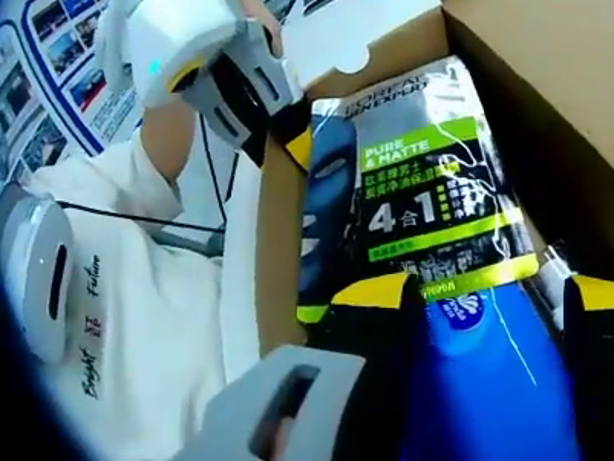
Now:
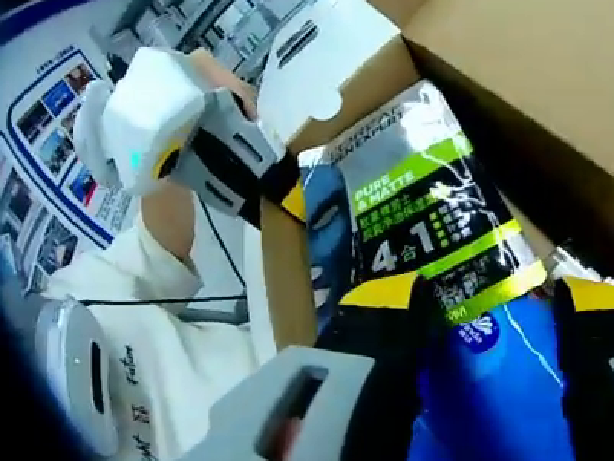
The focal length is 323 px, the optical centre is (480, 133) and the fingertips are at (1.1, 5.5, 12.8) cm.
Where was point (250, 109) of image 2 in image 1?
[277, 46]
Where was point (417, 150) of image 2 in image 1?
[434, 122]
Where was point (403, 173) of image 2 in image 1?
[417, 141]
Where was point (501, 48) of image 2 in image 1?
[541, 40]
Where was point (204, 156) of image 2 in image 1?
[220, 82]
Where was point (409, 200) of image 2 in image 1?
[419, 168]
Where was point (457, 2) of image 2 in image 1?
out of view
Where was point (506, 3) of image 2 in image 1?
out of view
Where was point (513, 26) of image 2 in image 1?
[556, 22]
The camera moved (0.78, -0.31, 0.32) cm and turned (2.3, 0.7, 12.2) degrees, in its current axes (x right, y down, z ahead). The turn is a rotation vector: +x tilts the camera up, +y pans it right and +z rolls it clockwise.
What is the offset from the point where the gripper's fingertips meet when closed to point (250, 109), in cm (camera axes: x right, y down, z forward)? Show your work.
In image 1: (277, 46)
Lens distortion: too large to triangulate
Estimated depth: about 18.0 cm
Right of the camera: about -15.9 cm
Down from the camera: about -1.6 cm
From the fingertips = (right, down, depth) - fingertips = (-15.9, -1.6, 18.0) - (1.1, 5.5, 12.8) = (-17.0, -7.1, 5.2) cm
Between the fingers? no
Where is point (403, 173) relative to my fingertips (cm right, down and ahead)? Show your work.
In image 1: (417, 141)
Lens distortion: too large to triangulate
Estimated depth: about 17.2 cm
Right of the camera = (x - centre x) * depth / focal length = (403 - 480) * 17.2 / 323 = -4.1 cm
Down from the camera = (y - centre y) * depth / focal length = (173 - 133) * 17.2 / 323 = 2.1 cm
From the fingertips = (right, down, depth) - fingertips = (-4.1, 2.1, 17.2) - (1.1, 5.5, 12.8) = (-5.2, -3.4, 4.4) cm
Between the fingers? no
